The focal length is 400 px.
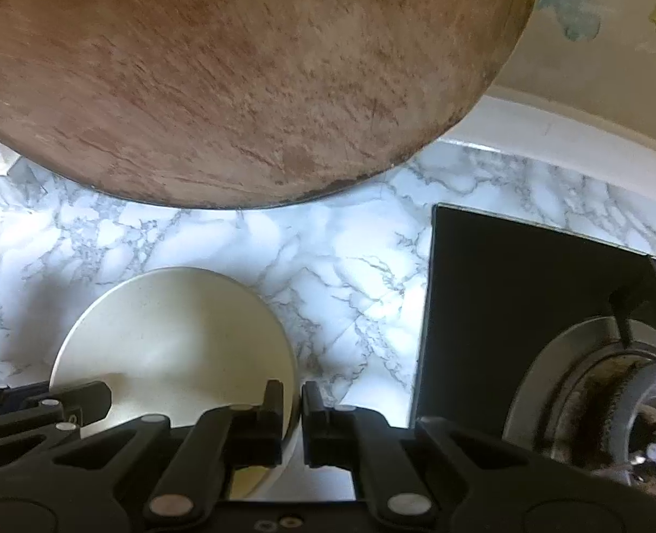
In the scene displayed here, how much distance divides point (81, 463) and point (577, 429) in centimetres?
23.6

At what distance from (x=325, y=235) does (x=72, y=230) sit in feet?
0.705

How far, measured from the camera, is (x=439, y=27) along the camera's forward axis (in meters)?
0.161

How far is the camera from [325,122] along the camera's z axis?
8.71 inches

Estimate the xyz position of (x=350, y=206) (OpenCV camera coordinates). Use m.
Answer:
(0.017, -0.045, 0.300)

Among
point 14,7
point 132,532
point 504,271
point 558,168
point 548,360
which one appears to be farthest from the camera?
point 558,168

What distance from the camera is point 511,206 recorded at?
0.994 ft

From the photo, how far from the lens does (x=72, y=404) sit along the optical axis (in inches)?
5.35

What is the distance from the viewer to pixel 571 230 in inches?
11.30

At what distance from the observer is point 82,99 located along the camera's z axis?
205 millimetres

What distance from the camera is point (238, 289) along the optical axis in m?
0.165

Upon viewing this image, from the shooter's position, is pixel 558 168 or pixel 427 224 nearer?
pixel 427 224

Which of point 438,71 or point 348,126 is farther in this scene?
point 348,126

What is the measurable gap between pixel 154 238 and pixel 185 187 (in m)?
0.046

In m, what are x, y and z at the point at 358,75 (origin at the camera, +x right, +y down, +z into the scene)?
(0.017, -0.098, 0.192)

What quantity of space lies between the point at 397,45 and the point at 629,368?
0.725 ft

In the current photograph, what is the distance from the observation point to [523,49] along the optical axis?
26.2 centimetres

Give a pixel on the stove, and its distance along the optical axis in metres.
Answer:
(572, 316), 0.240 metres
